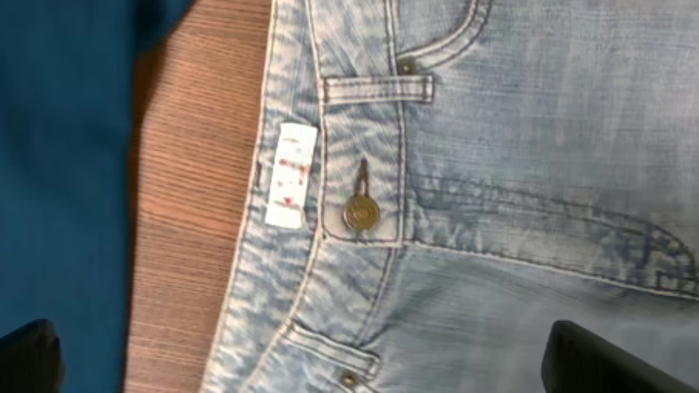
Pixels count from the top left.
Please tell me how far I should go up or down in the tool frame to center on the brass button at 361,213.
down 0.056 metres
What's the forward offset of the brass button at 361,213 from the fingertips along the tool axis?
about 0.141 metres
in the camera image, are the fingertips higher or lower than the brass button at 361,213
lower
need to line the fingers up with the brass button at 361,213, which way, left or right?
right
